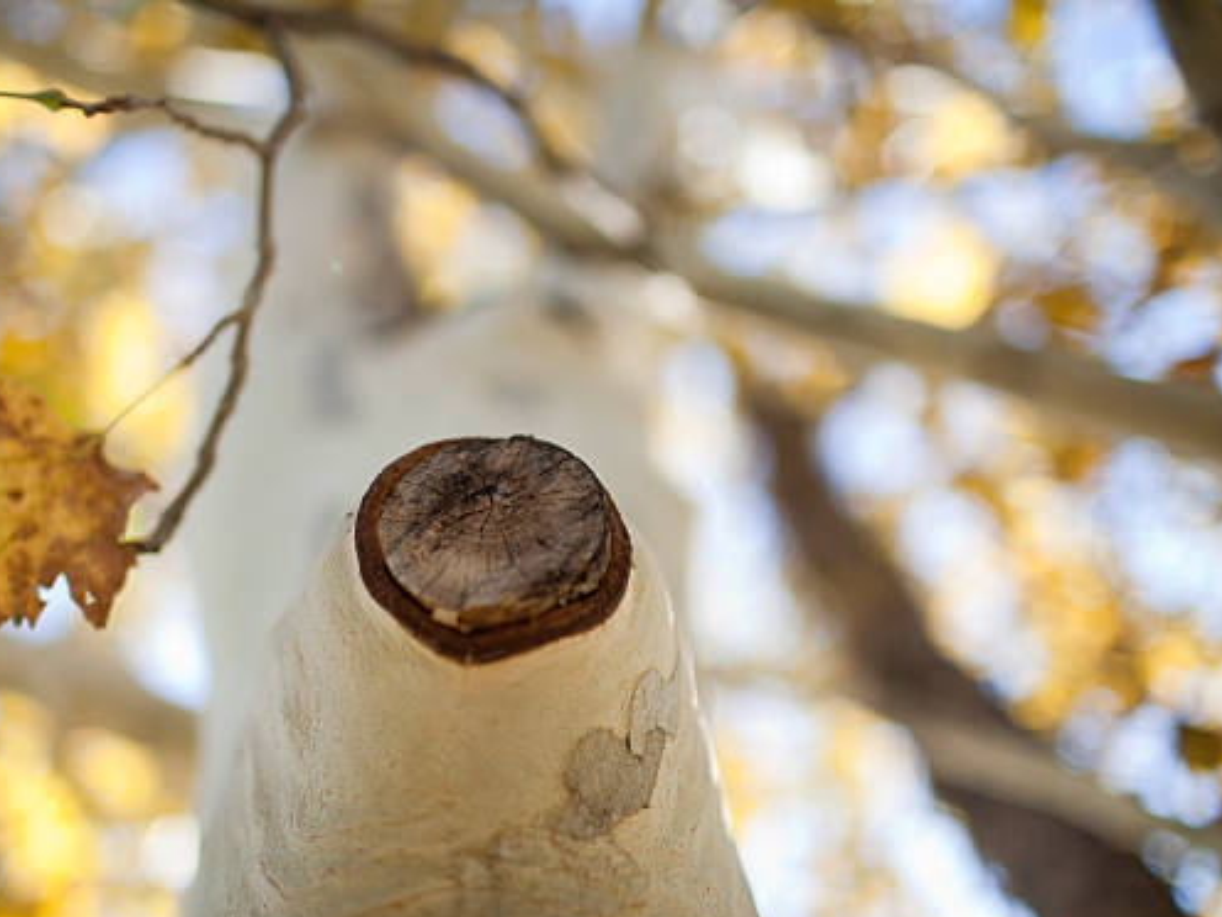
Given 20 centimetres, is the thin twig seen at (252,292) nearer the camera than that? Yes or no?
no
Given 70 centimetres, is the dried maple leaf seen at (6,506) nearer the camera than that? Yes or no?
yes
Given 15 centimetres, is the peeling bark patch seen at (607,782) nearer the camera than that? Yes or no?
no
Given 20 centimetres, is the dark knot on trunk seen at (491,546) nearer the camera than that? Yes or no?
no
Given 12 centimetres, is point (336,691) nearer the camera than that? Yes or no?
no
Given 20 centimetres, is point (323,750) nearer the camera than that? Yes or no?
no
